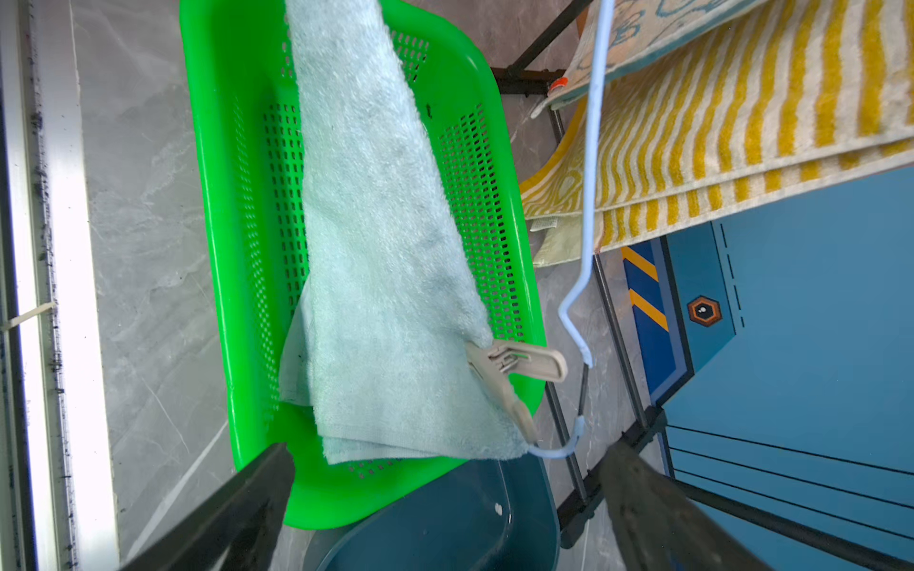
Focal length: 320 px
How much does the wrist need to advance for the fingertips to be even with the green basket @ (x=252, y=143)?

24.4 cm

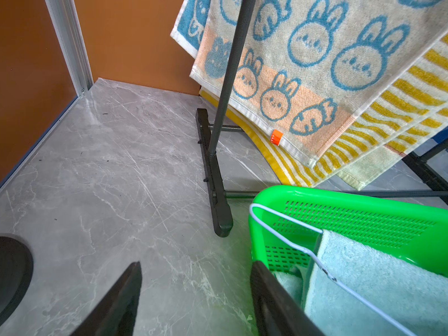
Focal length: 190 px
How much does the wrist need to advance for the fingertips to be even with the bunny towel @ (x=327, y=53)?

19.3 cm

